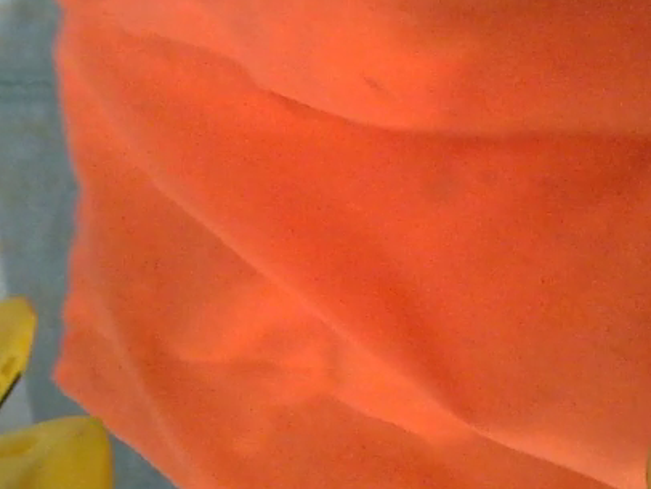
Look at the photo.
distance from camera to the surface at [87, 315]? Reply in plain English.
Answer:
Maybe 16.4 inches.
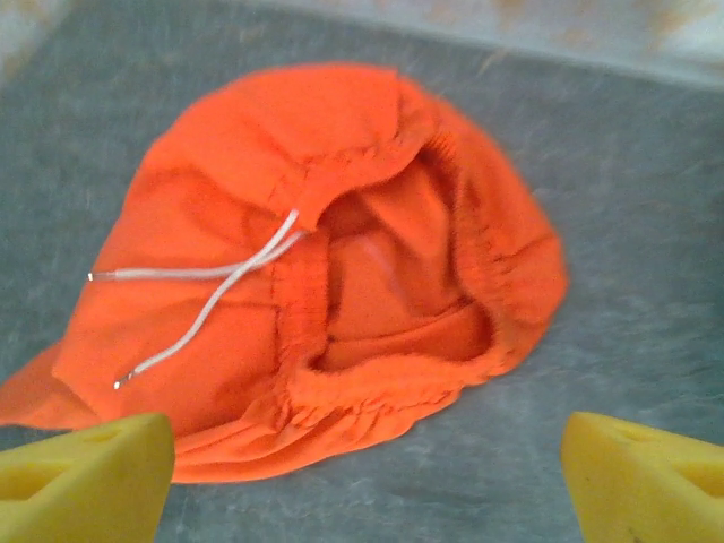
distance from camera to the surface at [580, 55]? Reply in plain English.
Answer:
Maybe 16.7 inches.
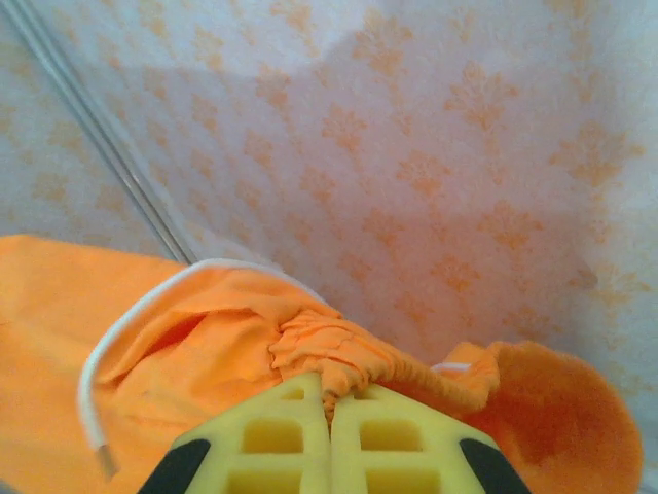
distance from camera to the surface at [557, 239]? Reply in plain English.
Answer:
Maybe 13.5 inches.
